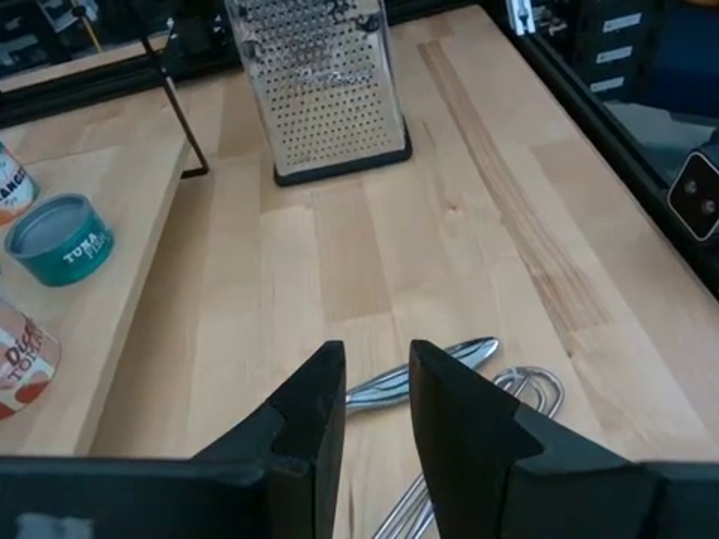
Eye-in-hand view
To grasp the teal tuna can @ (x=60, y=240), what opening width is needed in millimeters? Tell me briefly.
Around 61 mm, I'd say.
How far back from the lens is the metal grater @ (x=313, y=42) in millimeters? Answer in a sentence.
That's 359 mm.
